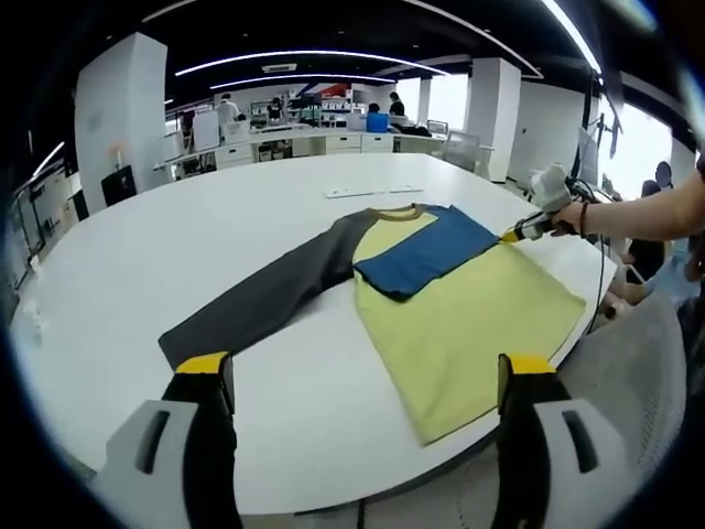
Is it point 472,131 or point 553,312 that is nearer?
point 553,312

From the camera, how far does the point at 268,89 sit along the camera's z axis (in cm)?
501.5

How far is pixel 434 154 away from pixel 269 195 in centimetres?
268.7

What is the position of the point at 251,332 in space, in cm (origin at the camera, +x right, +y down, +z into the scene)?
(-12.9, 8.3, 23.9)

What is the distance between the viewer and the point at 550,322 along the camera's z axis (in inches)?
10.03

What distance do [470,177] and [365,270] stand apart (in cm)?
81.9

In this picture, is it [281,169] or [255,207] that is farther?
[281,169]

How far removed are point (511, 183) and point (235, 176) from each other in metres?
5.265

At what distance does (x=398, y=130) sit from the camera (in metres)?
2.574

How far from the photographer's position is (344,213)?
1.657ft

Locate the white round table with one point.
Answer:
(143, 254)

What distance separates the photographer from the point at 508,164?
389.6cm

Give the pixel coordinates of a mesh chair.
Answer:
(628,364)

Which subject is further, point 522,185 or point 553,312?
point 522,185

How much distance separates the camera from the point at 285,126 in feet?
13.876

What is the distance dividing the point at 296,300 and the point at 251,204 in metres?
0.383

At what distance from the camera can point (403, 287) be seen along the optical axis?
30.7 centimetres

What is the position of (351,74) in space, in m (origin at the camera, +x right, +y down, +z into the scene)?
(-0.329, -5.615, 5.388)

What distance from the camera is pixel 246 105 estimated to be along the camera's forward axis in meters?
5.051
